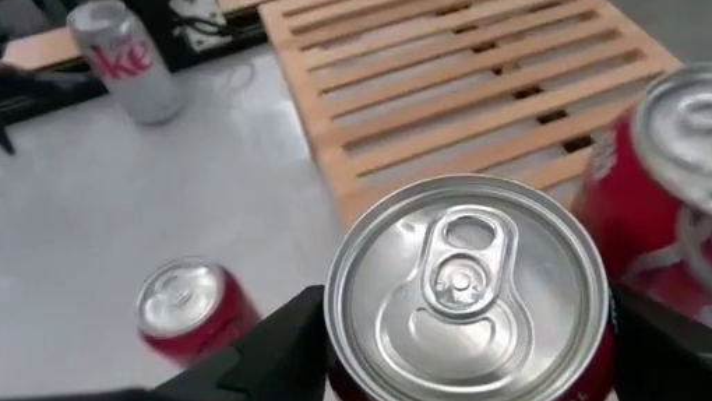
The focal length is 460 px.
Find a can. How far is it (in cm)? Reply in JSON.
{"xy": [117, 46], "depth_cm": 46.0}
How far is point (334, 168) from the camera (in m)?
0.278
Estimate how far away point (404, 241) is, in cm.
9.7
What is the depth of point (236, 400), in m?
0.061
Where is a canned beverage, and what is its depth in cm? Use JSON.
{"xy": [468, 295], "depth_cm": 8.7}
